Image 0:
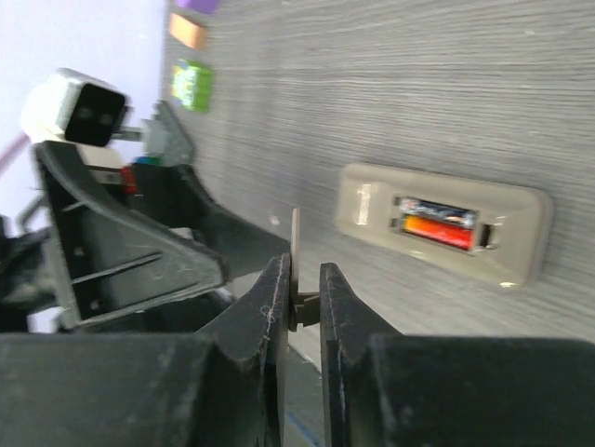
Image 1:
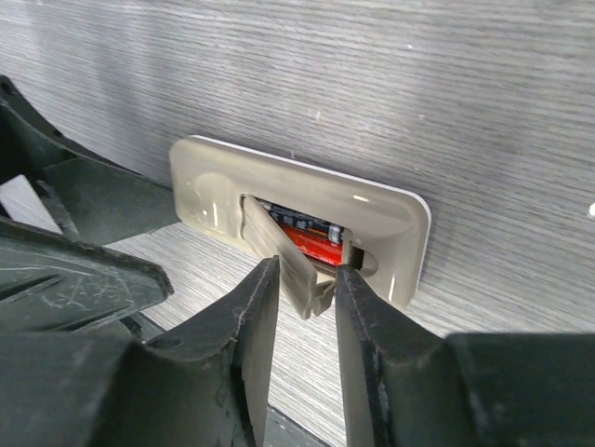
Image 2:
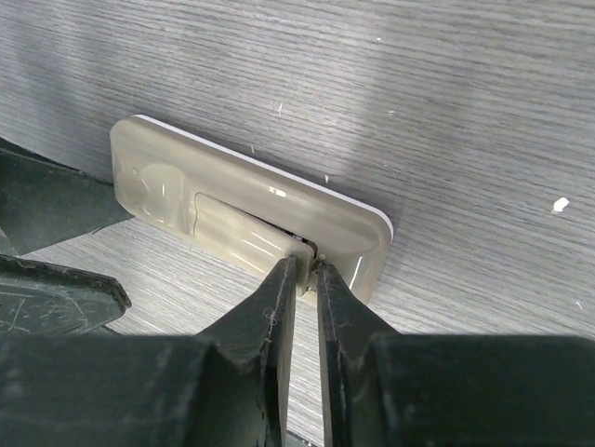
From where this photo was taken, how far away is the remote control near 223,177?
161 millimeters
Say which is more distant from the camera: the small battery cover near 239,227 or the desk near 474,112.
the small battery cover
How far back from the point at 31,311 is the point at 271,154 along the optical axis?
31 millimeters
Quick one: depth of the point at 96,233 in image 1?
232 millimeters
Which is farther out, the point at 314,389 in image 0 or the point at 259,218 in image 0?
the point at 259,218 in image 0
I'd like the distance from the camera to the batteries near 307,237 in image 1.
163 millimeters
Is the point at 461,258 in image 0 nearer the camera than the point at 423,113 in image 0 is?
yep
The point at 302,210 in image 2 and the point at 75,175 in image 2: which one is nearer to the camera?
the point at 302,210 in image 2
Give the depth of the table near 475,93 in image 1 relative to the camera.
127 millimeters
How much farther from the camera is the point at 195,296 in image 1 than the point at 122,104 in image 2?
77 millimeters
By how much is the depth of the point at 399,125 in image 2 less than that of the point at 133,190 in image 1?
87 millimeters
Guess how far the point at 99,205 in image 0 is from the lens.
209 millimeters
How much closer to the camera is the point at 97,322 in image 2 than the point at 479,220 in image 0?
48 millimeters
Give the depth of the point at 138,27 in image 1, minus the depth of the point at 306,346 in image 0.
-127 millimeters
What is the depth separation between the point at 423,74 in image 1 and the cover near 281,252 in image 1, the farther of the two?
21 millimeters
